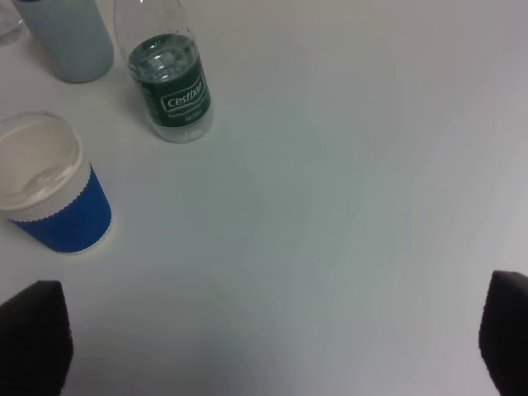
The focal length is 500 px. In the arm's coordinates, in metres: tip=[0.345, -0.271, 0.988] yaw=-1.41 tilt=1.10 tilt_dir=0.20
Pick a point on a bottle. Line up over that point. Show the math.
Bottle: at (157, 41)
Spot straight below the gripper: below the image
Gap right in the image: about -0.079 m
Gap up in the image: about 0.267 m
Image right, in the arm's axes = (cos(yaw), sin(yaw)) = (cos(-1.41), sin(-1.41)) = (0.160, -0.987)
Image up, in the arm's axes = (-sin(yaw), cos(yaw)) = (0.987, 0.160)
Move = gap right * image right + gap up * image up = -0.079 * (0.160, -0.987) + 0.267 * (0.987, 0.160) = (0.251, 0.121) m
Target = tip + move = (0.345, -0.271) + (0.251, 0.121) = (0.596, -0.150) m
Length of the move = sqrt(0.251^2 + 0.121^2) = 0.279 m
Lined up to begin with (within 0.02 m)? 0.279 >= 0.02, so no
